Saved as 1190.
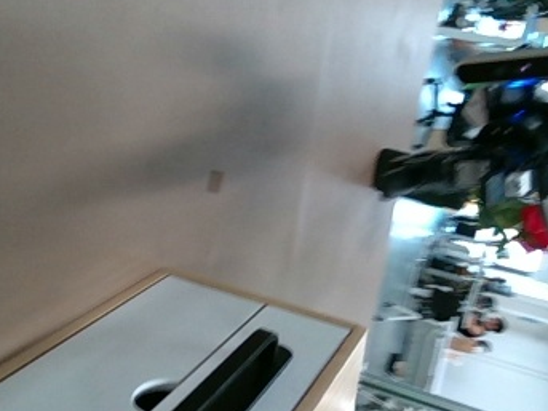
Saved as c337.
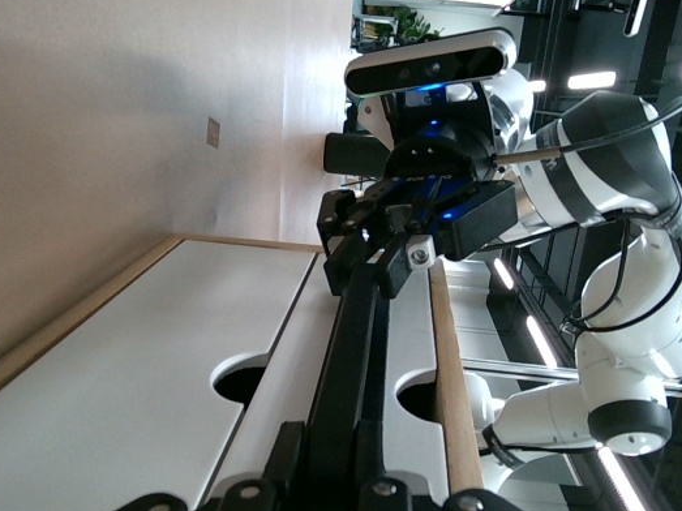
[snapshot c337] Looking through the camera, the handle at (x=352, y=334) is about nineteen centimetres away.
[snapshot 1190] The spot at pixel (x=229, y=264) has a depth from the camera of seventy-five centimetres.
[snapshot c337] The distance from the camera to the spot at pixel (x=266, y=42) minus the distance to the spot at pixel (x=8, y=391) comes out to thirty-nine centimetres.
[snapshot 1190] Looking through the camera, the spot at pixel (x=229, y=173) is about seventy centimetres away.
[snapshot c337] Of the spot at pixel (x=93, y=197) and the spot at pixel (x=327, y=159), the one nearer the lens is the spot at pixel (x=93, y=197).
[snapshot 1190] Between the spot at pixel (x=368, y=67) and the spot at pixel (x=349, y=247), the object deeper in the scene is the spot at pixel (x=349, y=247).
